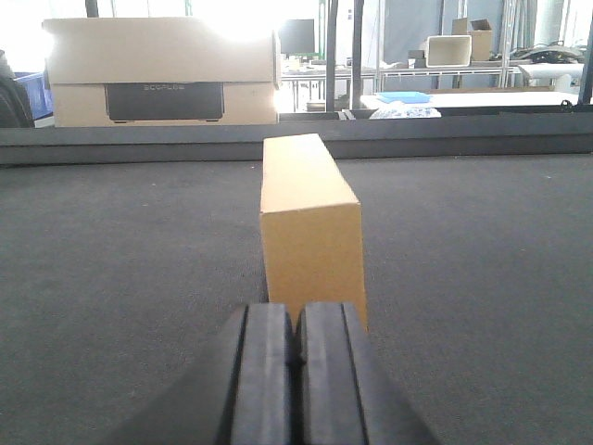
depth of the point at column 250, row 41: 93 centimetres.
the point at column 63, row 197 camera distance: 78 centimetres.
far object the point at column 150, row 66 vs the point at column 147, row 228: The point at column 150, row 66.
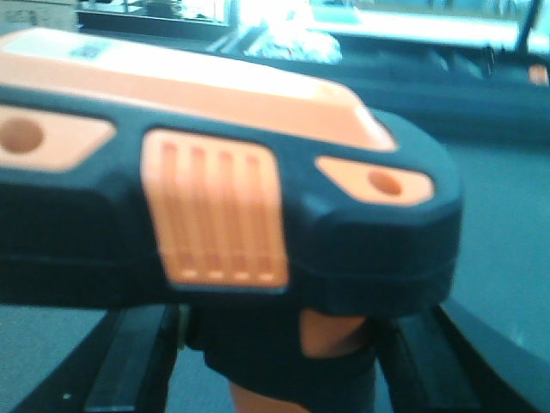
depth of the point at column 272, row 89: 7 centimetres.
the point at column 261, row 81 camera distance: 7 centimetres.
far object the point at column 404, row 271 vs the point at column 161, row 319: The point at column 161, row 319.
